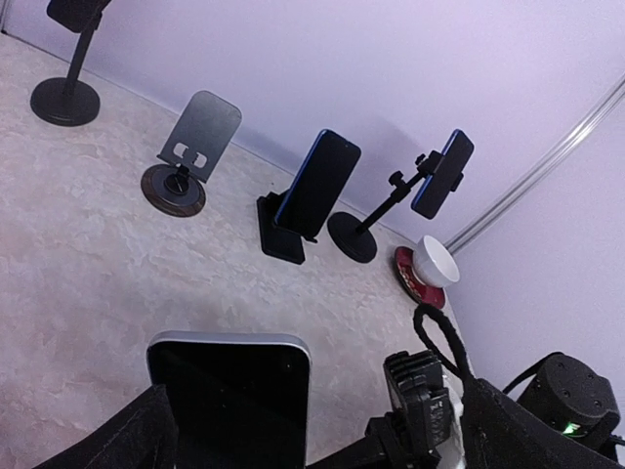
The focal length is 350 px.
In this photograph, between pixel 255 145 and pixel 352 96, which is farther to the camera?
pixel 255 145

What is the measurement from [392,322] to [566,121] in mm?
645

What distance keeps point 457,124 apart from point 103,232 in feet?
2.154

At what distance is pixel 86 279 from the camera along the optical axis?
0.927 ft

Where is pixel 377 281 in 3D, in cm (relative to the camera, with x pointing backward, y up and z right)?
(-61.4, -8.4, 11.5)

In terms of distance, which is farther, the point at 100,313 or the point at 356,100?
the point at 356,100

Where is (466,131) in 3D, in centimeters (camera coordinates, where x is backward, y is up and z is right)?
(-65.9, 21.9, 32.2)

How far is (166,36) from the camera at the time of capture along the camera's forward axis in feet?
1.568

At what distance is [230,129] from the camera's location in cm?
39.2

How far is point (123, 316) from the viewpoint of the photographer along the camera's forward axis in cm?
28.8

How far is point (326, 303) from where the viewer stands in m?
0.489

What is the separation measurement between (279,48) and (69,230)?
1.400 feet

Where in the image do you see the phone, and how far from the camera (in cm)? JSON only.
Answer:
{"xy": [229, 401], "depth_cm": 13.7}

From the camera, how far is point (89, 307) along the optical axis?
269 mm

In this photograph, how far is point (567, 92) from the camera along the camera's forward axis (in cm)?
59.1

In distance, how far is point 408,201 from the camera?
0.785 meters

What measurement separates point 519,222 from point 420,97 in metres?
0.418

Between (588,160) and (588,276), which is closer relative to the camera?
(588,276)
